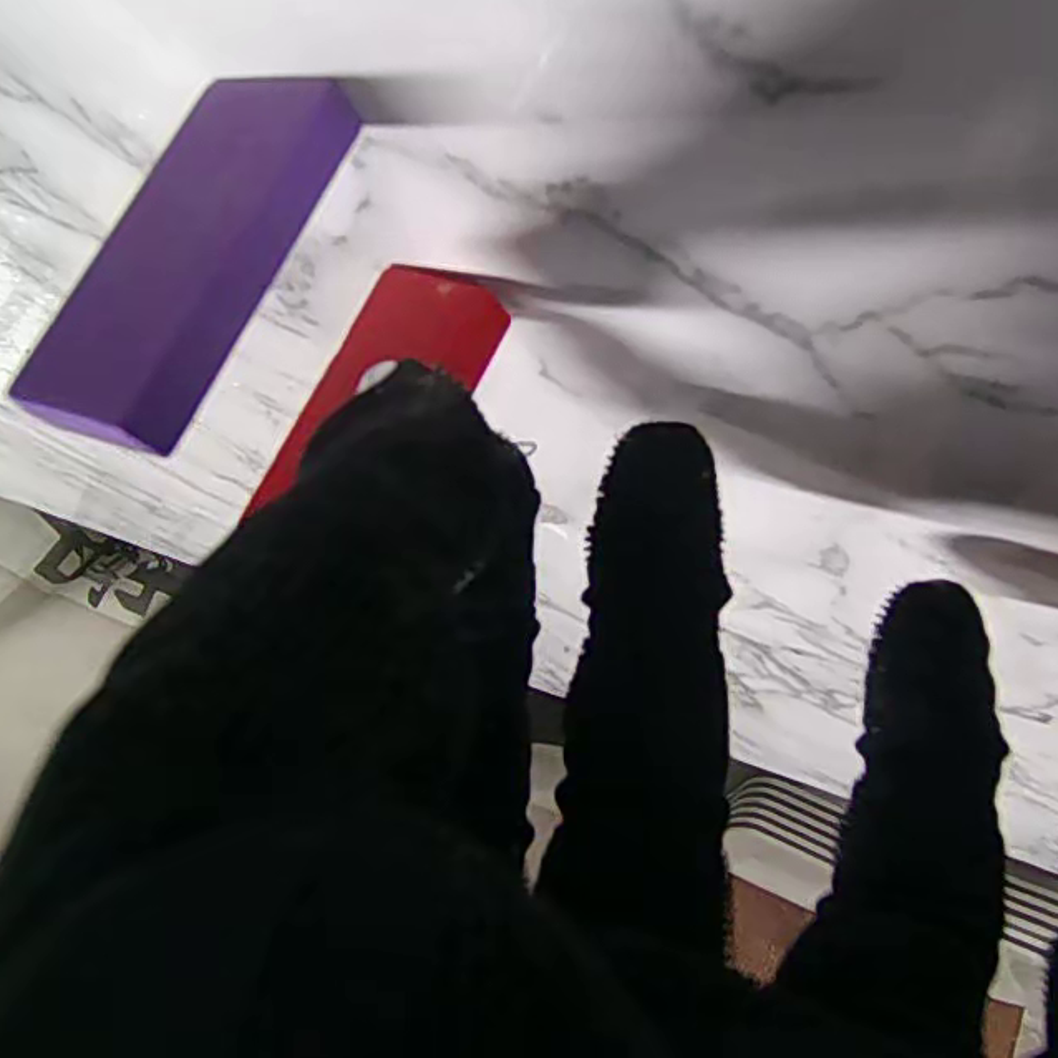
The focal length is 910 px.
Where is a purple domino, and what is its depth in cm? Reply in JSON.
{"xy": [123, 363], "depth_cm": 8.6}
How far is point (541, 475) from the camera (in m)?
0.190
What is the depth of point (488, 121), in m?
0.092
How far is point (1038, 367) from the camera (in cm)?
9.4
